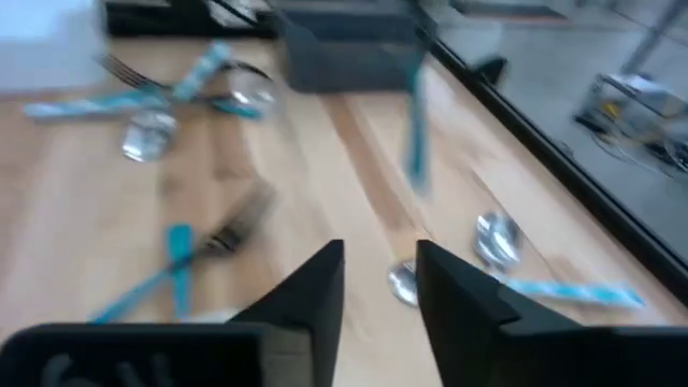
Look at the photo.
What is the distance between the camera and the spot at pixel [481, 85]? [millimetres]
Answer:
497 mm.
Now determine: the spot at pixel [332, 294] or the spot at pixel [221, 190], which is farther from the camera?
Answer:
The spot at pixel [221, 190].
What is the distance between the camera and the spot at pixel [587, 79]? [millimetres]
Answer:
2926 mm.
